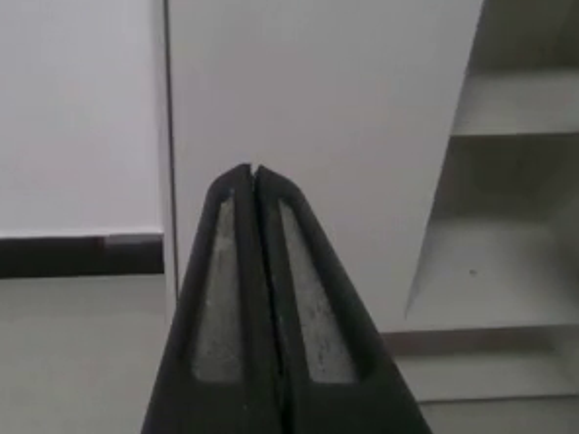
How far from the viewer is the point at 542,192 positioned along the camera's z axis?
793 millimetres

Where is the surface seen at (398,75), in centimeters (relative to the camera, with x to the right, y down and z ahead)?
(7.7, -10.5, 48.2)

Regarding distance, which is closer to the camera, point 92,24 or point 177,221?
point 177,221

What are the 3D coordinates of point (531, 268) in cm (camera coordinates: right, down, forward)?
(26.0, 5.7, 73.5)

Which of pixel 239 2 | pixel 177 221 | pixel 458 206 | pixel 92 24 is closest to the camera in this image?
pixel 239 2

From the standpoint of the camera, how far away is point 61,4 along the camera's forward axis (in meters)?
0.629

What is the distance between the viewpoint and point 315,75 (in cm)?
46.9

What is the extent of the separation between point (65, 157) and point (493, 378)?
0.566 metres

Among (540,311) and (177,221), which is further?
(540,311)

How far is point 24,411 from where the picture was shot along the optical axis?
25.79 inches

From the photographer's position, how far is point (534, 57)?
0.743 meters

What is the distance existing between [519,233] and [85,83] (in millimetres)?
526

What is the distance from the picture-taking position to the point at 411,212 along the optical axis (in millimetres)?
563

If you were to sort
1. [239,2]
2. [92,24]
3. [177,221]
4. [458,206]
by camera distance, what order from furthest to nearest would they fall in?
[458,206] → [92,24] → [177,221] → [239,2]

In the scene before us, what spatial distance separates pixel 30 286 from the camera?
2.567ft

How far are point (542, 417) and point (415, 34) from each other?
500 millimetres

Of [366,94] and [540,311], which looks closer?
[366,94]

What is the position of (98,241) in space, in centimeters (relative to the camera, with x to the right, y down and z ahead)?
(-24.6, 3.1, 78.2)

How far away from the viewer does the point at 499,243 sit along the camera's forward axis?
2.491 ft

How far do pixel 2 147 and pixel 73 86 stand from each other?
0.115m

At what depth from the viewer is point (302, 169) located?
0.514m

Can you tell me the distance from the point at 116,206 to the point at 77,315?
145mm

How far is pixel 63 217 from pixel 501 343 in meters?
0.557
